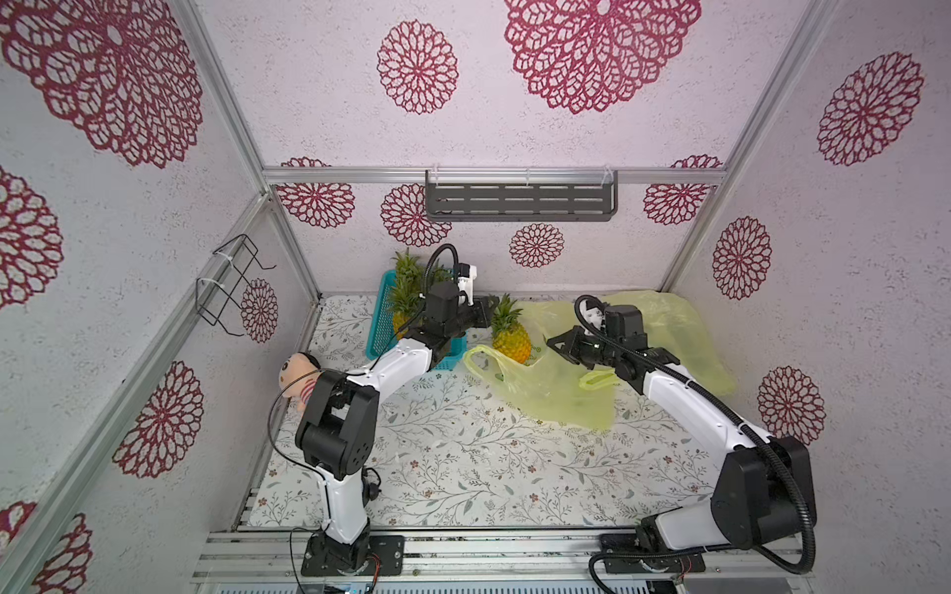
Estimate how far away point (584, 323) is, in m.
0.683
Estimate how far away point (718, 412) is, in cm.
50.3
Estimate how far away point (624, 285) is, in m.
1.271
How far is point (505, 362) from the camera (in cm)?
83.8
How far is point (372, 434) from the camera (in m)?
0.533
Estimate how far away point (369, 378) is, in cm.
55.0
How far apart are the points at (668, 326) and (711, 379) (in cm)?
22.5
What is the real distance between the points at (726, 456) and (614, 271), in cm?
86.3
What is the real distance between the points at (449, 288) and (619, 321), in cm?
32.6
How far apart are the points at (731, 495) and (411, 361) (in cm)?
48.0
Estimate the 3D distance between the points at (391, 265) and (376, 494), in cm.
58.8
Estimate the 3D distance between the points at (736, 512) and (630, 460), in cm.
45.1
